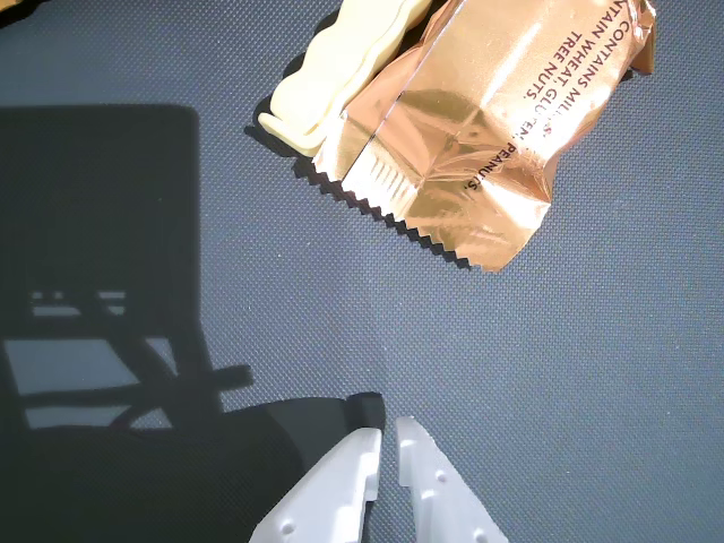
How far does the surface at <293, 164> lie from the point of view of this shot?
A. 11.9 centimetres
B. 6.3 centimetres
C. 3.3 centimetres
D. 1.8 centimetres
A
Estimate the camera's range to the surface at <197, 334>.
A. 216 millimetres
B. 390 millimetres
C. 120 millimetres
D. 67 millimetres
C
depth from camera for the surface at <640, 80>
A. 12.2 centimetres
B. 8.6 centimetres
A
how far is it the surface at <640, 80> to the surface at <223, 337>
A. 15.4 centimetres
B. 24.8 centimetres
A
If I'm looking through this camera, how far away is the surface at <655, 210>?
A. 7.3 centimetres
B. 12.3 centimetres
B
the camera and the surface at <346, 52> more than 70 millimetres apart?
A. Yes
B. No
A
